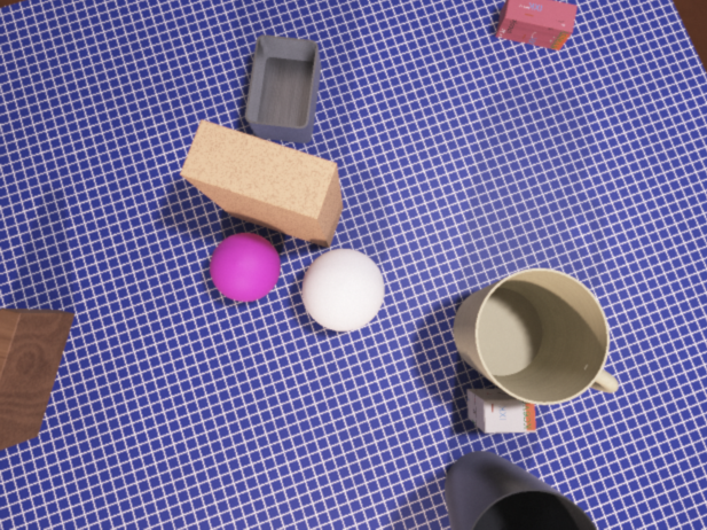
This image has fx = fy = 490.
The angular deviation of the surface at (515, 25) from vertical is 1°.
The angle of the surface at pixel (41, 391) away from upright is 0°.
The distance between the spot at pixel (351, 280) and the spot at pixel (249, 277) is 3 inches.
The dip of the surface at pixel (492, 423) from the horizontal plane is 1°.
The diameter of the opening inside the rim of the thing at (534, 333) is 3 inches.
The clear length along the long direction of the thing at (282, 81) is 3 inches.
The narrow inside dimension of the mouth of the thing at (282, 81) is 2 inches.
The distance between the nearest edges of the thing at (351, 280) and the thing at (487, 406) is 4 inches.
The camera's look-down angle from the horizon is 84°.
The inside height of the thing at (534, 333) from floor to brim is 4 inches.
